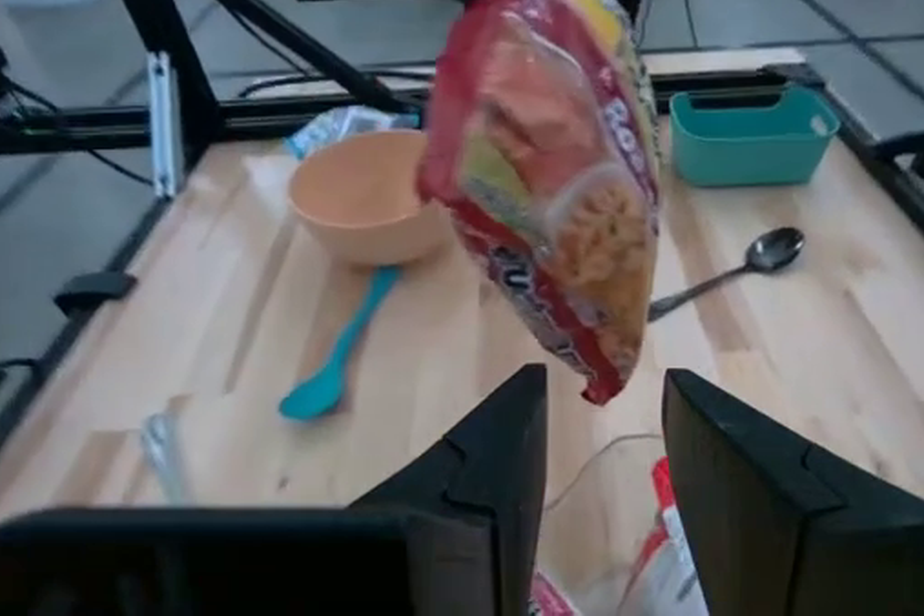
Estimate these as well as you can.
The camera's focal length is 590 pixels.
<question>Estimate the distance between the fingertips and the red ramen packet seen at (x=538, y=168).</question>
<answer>approximately 5 cm</answer>
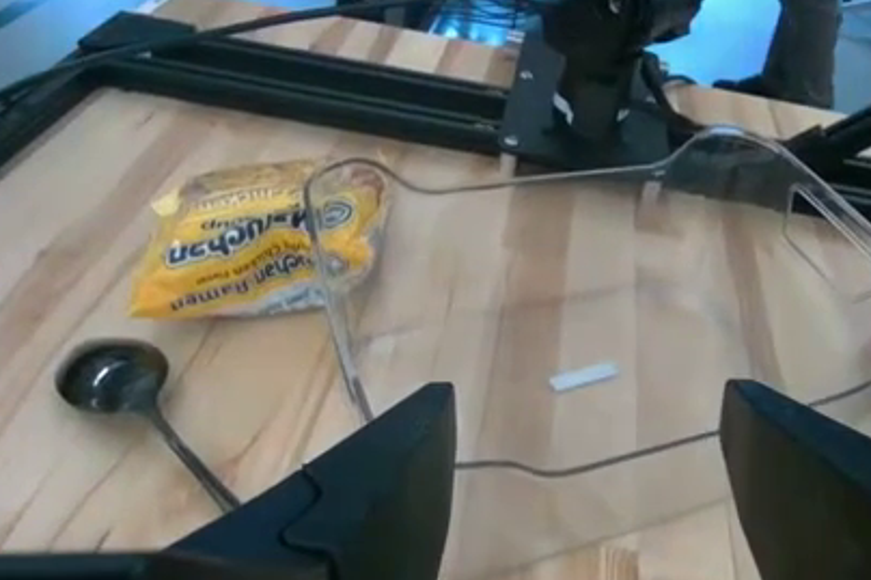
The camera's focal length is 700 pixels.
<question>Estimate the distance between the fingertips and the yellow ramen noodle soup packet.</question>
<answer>approximately 29 cm</answer>
